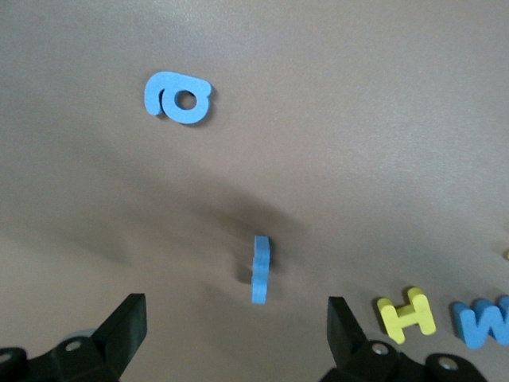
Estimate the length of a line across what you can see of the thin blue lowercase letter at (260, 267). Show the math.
Real span ≈ 3.8 cm
Edge pixels: (258, 303), (263, 236)
Apparent span = √((263 − 258)² + (303 − 236)²) = 67 px
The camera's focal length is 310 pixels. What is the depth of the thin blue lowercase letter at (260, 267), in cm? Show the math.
Depth = focal length × real span ÷ apparent span = 310 × 3.8 ÷ 67 = 17.6 cm
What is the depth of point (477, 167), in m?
0.173
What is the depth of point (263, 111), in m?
0.166
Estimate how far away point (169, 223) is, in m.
0.185
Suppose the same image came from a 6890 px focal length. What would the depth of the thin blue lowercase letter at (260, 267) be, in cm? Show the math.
Depth = focal length × real span ÷ apparent span = 6890 × 3.8 ÷ 67 = 390.8 cm
